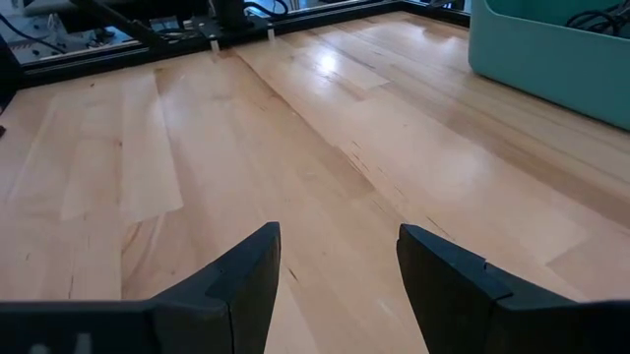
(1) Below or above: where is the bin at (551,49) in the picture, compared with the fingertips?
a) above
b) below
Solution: a) above
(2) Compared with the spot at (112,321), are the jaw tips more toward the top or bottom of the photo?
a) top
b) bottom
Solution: a) top
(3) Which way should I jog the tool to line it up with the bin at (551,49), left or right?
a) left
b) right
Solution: b) right
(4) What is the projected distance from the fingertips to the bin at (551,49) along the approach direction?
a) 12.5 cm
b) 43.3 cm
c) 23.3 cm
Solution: c) 23.3 cm
